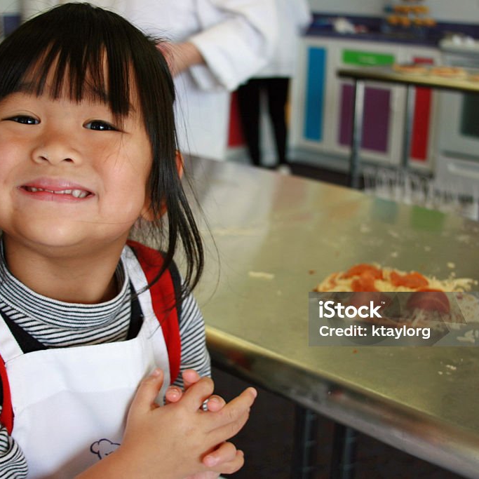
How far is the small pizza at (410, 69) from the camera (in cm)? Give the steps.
Edge pixels: (393, 68), (427, 69)
True size ≈ 15.9 cm
Size in the image = √((427 − 393)² + (69 − 68)²) = 34 px
Focal length ≈ 810 px
Distance = focal length × true size / size in the image = 810 × 15.9 / 34 = 378.8 cm
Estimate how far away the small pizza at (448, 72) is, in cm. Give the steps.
Edge pixels: (430, 71), (467, 73)
True size ≈ 17.0 cm
Size in the image = √((467 − 430)² + (73 − 71)²) = 37 px
Distance = focal length × true size / size in the image = 810 × 17.0 / 37 = 372.2 cm
